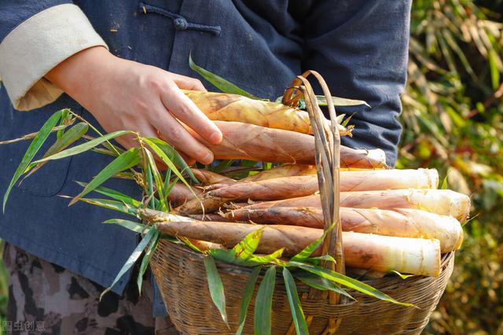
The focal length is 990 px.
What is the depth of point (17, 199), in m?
1.249
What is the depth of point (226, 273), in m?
0.943
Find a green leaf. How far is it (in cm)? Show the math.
Position in the image: (345, 281)
Endpoints: (288, 262), (411, 304)
Size in the image = sqrt((411 - 288)^2 + (304 - 262)^2) = 130 px
Actual size ≈ 12.0 cm
Distance from the camera = focal length * actual size / size in the image = 990 * 12.0 / 130 = 91.4 cm
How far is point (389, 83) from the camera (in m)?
1.304
